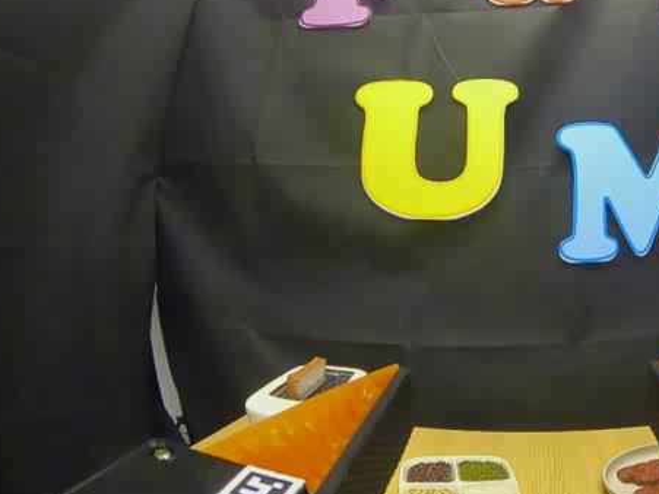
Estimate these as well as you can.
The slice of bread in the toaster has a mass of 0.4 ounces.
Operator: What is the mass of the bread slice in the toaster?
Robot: 0.4 ounces
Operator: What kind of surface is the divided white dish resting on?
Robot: It rests on a light, wood-look surface.
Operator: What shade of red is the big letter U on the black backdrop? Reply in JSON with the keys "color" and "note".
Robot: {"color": "yellow", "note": "The letter U is yellow, not red."}
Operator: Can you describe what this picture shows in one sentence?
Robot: Colorful cutout letters hang on a black cloth backdrop above a toaster with a slice of bread, a divided white dish of small dark and green items, and part of a plate of brownish-red food, with an orange gripper finger at the lower left.
Operator: Estimate how far the plate at (x=643, y=481) lies from the white toaster at (x=297, y=388) in the physical scene. Give it in meters.
Robot: 0.449 meters
